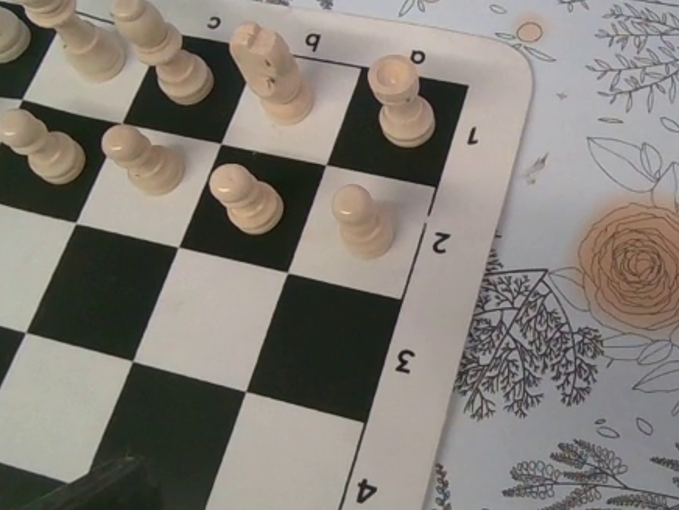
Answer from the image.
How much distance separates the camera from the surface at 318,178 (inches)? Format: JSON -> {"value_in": 8.6}
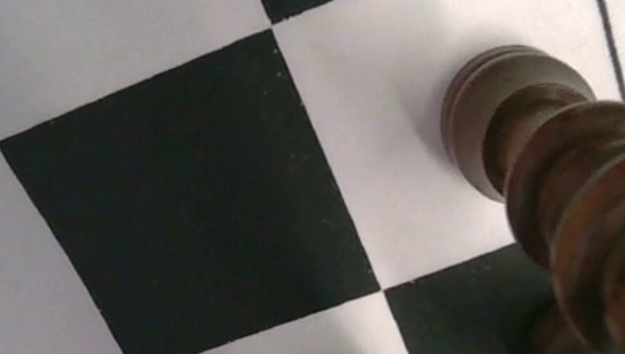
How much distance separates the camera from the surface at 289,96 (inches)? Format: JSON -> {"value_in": 3.4}
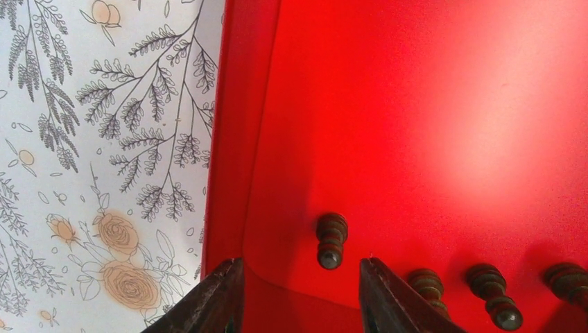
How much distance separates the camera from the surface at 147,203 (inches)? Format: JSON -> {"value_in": 6.5}
